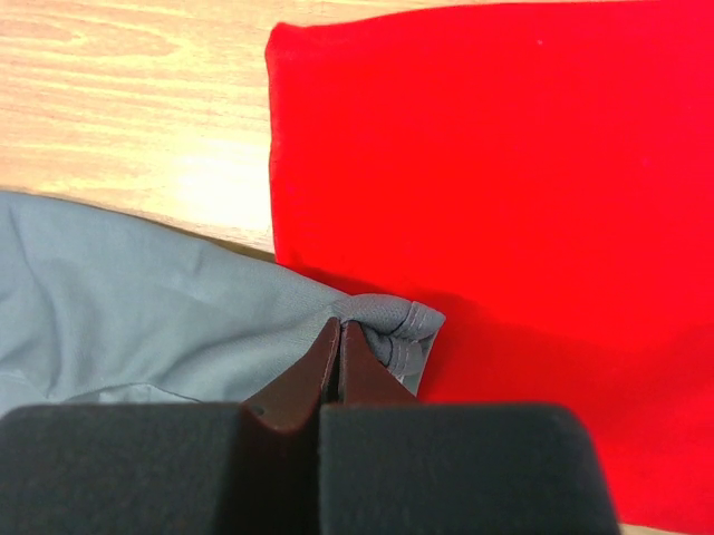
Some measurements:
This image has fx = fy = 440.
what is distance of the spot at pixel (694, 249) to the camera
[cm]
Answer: approx. 16.4 cm
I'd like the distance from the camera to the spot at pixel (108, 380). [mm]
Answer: approx. 257 mm
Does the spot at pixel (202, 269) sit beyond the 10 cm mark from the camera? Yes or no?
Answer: yes
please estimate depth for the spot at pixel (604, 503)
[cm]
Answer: approx. 2.9 cm
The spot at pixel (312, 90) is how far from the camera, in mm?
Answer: approx. 189 mm
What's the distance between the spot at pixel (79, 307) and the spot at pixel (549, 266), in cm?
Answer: approx. 26.0 cm
